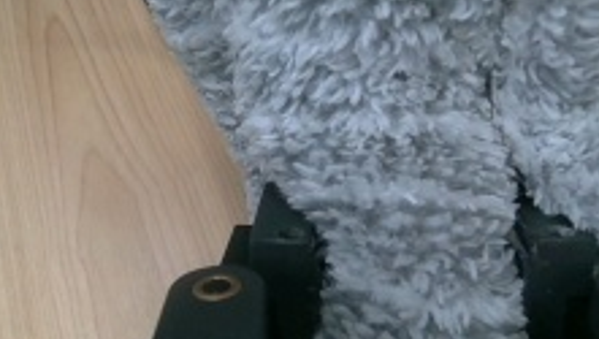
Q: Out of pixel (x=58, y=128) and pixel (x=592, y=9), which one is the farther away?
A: Pixel (x=58, y=128).
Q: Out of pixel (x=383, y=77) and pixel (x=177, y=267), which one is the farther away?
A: Pixel (x=177, y=267).
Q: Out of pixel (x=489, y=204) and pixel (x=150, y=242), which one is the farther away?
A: Pixel (x=150, y=242).
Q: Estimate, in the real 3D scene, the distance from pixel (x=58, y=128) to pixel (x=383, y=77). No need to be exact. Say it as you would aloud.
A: Fifteen centimetres.
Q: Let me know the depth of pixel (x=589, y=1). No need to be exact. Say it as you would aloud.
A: Seven centimetres.
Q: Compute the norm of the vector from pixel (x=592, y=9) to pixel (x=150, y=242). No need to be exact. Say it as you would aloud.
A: Fourteen centimetres.
